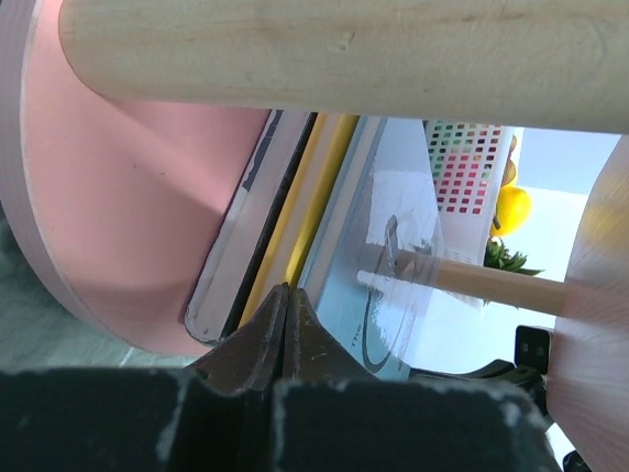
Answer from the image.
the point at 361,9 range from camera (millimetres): 71
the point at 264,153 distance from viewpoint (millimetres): 183
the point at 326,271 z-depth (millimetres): 155
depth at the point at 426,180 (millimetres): 262
